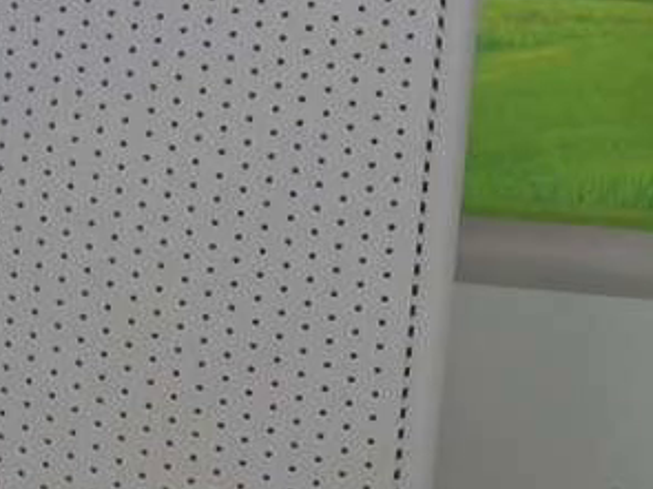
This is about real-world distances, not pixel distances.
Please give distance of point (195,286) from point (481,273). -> Estimated: 58.0 centimetres.
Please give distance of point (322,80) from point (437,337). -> Estimated: 18.8 centimetres.
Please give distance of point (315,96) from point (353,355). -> Estimated: 17.4 centimetres.
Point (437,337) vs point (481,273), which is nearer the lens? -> That would be point (437,337).
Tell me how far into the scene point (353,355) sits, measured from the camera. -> About 57.8 centimetres.
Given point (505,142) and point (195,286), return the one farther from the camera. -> Point (505,142) sits farther back.
